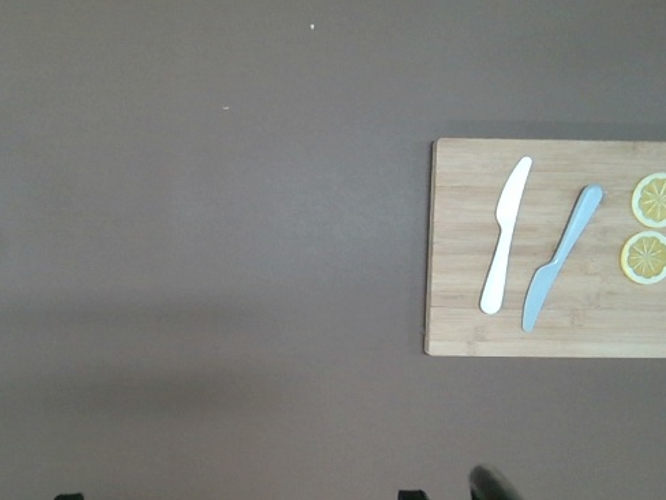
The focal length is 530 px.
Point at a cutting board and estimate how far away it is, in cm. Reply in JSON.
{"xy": [598, 314], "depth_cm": 58.8}
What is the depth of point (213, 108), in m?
0.575
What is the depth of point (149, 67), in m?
0.570
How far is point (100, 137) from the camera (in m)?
0.577
